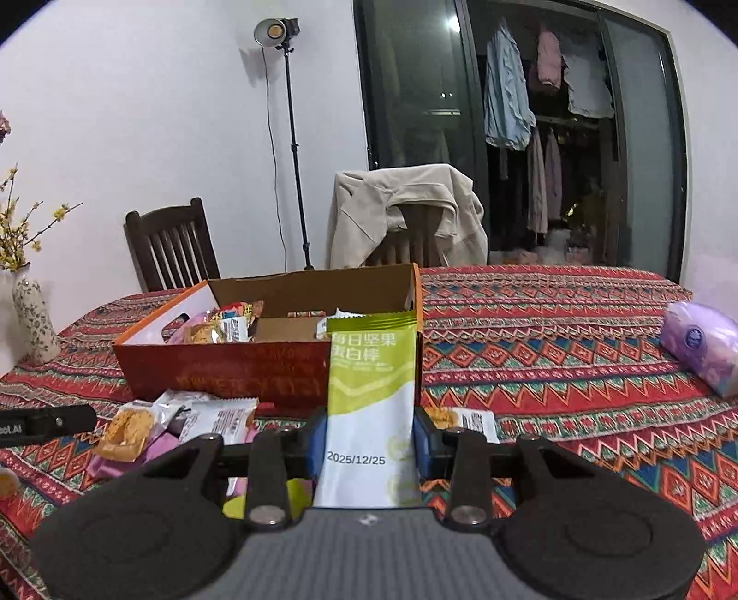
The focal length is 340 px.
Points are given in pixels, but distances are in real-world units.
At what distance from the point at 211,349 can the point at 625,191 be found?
2.516m

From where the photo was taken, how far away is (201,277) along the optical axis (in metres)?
1.158

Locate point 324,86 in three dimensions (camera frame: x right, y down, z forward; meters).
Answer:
(-0.253, -1.381, 1.543)

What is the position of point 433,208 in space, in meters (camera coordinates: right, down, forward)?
(0.222, -0.437, 1.132)

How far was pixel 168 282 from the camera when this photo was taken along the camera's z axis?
3.165 ft

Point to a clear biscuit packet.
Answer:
(126,429)

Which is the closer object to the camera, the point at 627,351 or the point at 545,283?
the point at 627,351

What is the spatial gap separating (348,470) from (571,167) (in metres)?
3.870

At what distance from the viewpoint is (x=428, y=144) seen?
182.0 cm

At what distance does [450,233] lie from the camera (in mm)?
1125

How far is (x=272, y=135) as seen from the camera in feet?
5.190

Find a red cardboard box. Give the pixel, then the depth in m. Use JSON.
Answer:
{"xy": [222, 370], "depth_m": 0.290}

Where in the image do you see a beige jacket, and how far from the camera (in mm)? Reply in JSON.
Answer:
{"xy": [421, 181], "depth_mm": 1101}

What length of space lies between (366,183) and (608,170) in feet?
10.927

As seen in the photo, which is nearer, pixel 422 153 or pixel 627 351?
pixel 627 351

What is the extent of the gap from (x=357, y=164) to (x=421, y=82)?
67.9 centimetres

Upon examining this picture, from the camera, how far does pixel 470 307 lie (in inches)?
19.13

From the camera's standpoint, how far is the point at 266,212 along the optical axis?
65.90 inches

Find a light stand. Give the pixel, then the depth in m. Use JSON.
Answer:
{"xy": [295, 152], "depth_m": 1.635}

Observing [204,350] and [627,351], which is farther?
[627,351]

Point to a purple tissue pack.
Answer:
[700, 345]

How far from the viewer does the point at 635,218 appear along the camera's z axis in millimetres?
1750
